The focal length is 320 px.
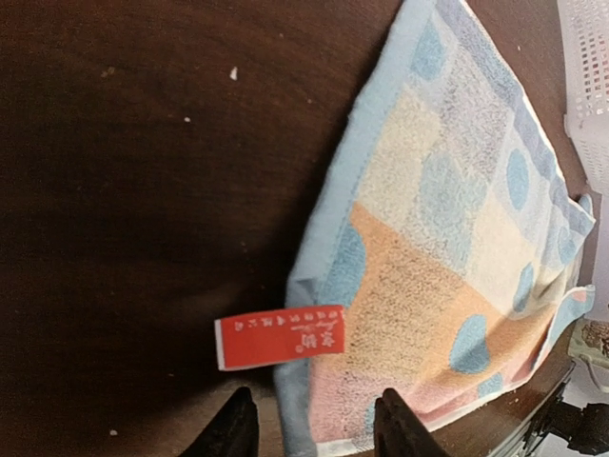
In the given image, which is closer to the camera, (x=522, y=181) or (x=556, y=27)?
(x=522, y=181)

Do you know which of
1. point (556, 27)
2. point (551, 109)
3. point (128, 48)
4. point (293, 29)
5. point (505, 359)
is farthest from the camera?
point (556, 27)

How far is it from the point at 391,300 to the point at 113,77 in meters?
0.135

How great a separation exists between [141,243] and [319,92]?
7.9cm

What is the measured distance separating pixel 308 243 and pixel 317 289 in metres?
0.016

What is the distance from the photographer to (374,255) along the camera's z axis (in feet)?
0.418

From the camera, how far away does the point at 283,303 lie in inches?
4.37

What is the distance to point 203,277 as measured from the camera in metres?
0.095

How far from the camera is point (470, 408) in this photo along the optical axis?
18.9cm

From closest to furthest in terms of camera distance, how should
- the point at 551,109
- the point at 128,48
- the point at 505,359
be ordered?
1. the point at 128,48
2. the point at 505,359
3. the point at 551,109

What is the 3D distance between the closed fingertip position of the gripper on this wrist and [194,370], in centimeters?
4.2

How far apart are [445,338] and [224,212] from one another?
142 millimetres

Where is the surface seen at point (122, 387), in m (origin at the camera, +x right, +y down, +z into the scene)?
(-0.061, 0.048, 0.083)

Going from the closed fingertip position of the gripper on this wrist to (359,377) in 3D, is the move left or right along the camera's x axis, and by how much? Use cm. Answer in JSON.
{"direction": "right", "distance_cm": 1.9}

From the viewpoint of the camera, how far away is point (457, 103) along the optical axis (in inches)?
6.00

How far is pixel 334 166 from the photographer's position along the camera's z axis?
112 mm

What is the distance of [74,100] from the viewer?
6.7 centimetres

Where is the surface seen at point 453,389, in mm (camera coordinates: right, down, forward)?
(89, 96, 173)

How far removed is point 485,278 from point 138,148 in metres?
0.199

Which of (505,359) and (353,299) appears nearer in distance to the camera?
(353,299)

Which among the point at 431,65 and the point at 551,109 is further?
the point at 551,109

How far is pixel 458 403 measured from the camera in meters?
0.178

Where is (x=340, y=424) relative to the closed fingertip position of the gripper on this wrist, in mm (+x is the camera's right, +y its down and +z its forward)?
(11, 26, 27)

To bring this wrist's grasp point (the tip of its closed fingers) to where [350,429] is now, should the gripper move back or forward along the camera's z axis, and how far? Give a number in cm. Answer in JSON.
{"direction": "forward", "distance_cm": 3.1}

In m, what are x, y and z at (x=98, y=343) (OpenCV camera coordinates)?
(-0.065, 0.032, 0.078)

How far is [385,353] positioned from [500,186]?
13.3 cm

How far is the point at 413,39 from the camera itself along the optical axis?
0.428 feet
